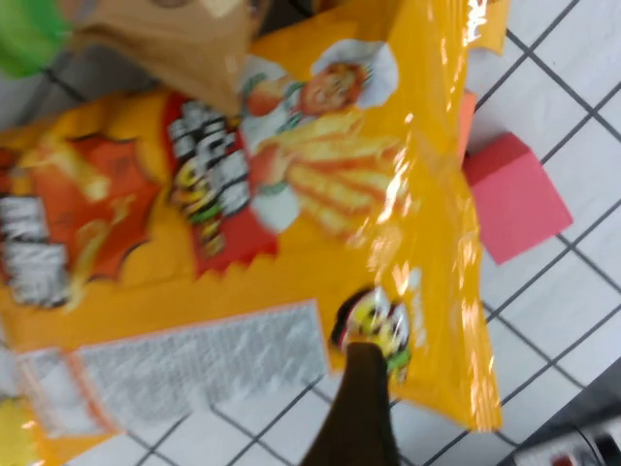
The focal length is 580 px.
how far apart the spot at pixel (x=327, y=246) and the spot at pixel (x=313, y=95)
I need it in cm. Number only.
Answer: 5.0
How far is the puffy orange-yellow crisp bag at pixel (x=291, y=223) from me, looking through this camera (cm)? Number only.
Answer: 19.3
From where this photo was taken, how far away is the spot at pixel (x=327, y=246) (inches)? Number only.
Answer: 7.4
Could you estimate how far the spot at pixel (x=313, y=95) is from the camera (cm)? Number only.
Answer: 19.2
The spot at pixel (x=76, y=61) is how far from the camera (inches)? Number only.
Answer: 11.3
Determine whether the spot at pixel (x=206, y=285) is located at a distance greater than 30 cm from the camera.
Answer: Nope
